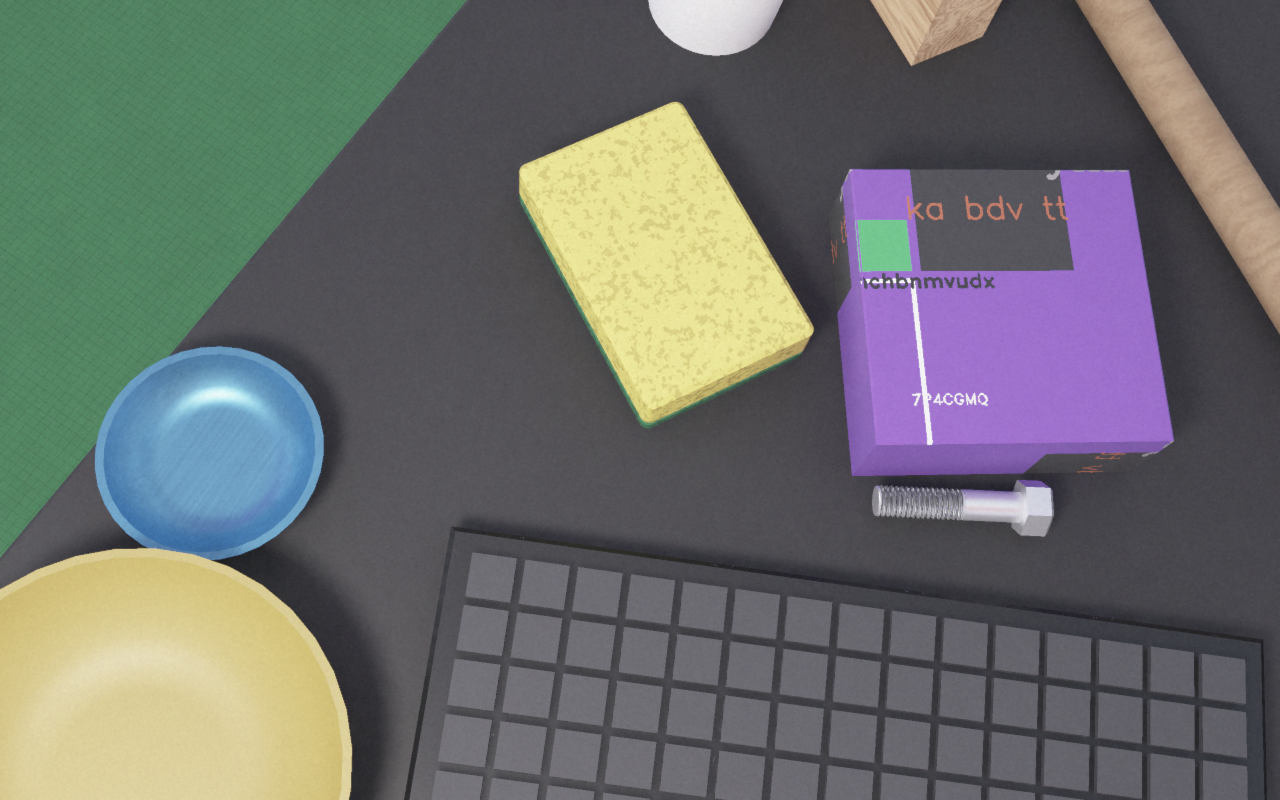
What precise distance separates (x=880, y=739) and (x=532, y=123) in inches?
10.97

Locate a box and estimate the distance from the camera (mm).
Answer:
[995,323], 531 mm

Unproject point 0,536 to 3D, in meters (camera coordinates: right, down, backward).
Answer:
(-0.575, 0.123, -1.294)

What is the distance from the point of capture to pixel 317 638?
1.689 ft

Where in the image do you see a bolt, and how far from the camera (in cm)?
(972, 505), 53.5 cm

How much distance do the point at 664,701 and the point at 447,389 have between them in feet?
0.47

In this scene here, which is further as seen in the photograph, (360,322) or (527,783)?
(360,322)

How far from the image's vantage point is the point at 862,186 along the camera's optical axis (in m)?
0.55

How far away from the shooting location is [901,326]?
1.730 ft

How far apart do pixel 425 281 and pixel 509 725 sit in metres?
0.18

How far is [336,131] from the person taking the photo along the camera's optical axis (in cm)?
145.3

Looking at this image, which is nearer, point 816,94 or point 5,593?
point 5,593

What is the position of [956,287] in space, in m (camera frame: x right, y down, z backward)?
(0.117, -0.042, -0.534)

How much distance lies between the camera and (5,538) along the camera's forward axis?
1.29 metres

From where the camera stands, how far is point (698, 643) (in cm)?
50.8

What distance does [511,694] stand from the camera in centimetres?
49.7

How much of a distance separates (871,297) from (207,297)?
3.254 ft

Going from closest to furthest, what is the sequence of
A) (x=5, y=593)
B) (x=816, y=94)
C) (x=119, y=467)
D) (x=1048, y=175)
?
(x=5, y=593), (x=119, y=467), (x=1048, y=175), (x=816, y=94)

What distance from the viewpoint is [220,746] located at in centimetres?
49.6
